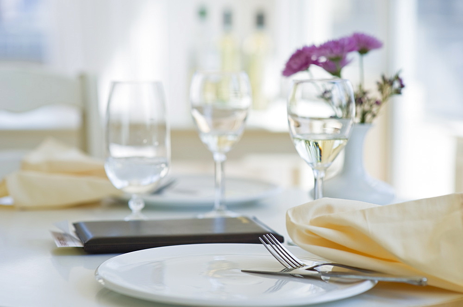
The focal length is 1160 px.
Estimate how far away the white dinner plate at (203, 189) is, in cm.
158.5
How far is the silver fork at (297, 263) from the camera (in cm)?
116.4
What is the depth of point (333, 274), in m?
1.12
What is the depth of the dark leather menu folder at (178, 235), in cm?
126.9
